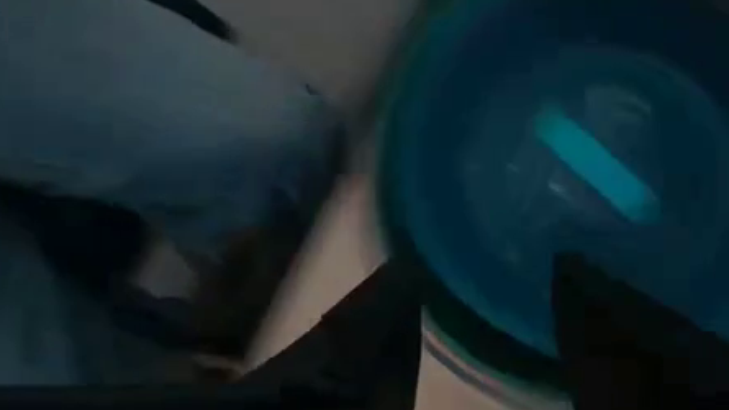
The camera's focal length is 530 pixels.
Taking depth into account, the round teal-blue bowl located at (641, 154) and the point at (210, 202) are 443 mm apart.
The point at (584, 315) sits 79 mm from the camera.
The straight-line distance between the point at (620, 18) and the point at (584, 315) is 132 mm.
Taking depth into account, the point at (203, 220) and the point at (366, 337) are 519 mm apart.
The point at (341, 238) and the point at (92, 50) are 345 mm apart.
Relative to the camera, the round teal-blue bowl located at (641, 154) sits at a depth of 170 mm.
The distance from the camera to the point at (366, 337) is 70 mm.
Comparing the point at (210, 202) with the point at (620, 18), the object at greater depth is the point at (210, 202).
